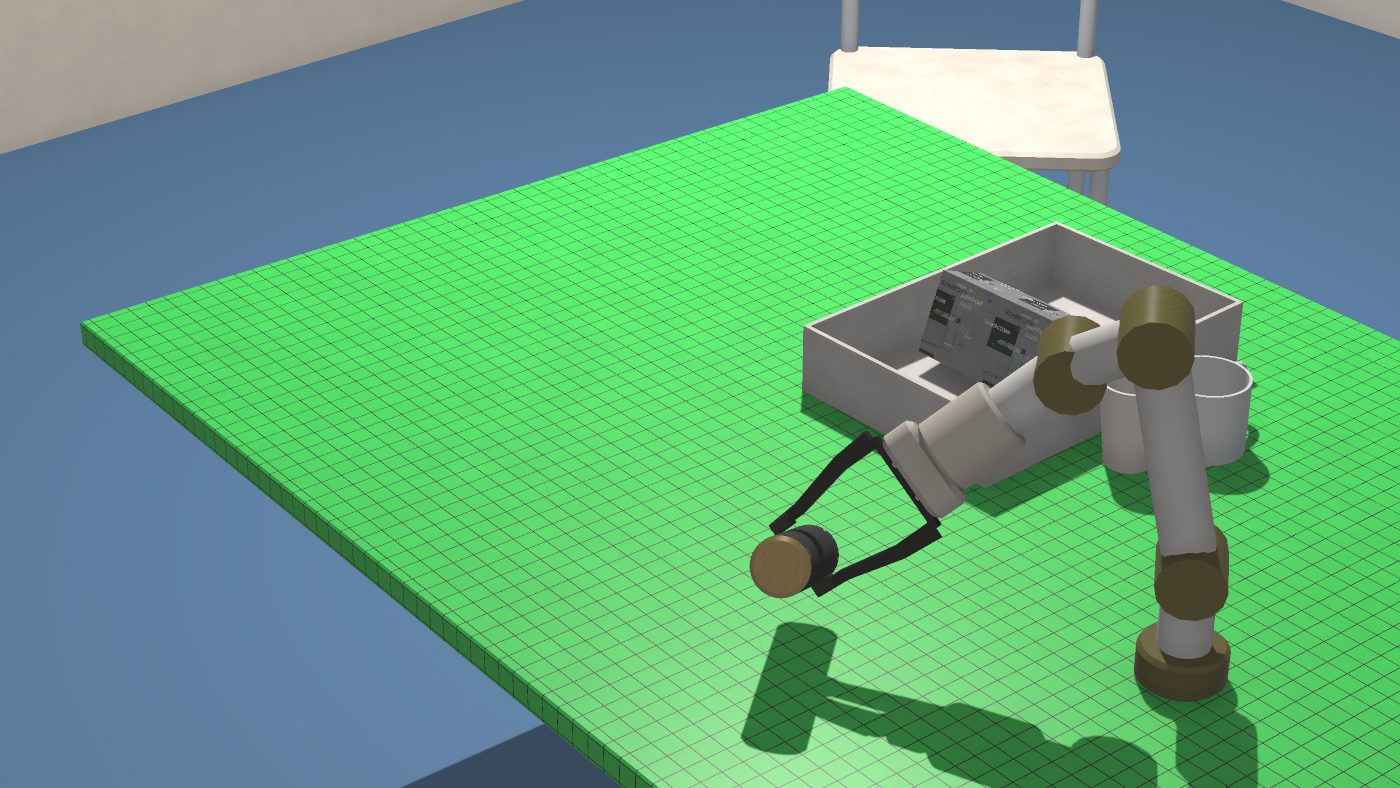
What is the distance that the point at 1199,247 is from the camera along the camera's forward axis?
4.62 meters

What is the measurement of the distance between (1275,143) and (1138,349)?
10.151 ft

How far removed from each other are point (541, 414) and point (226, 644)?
1.07m

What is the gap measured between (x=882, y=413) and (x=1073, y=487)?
0.686 feet

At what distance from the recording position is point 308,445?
258.5 cm

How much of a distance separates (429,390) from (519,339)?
14.2cm

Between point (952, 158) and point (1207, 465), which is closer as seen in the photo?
point (1207, 465)

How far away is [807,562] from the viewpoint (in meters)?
2.18

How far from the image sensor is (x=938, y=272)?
2753 millimetres

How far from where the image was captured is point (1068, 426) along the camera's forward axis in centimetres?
256.5

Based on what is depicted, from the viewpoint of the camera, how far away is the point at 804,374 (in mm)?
2671

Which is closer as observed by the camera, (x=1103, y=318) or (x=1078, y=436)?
(x=1078, y=436)

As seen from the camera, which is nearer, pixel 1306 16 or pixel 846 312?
pixel 846 312

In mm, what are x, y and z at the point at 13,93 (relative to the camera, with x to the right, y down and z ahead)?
(-1308, -572, 4953)

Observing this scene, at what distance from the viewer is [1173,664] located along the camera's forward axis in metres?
2.19

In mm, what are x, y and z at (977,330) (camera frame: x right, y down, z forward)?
(283, -65, 2648)

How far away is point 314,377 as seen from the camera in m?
2.71
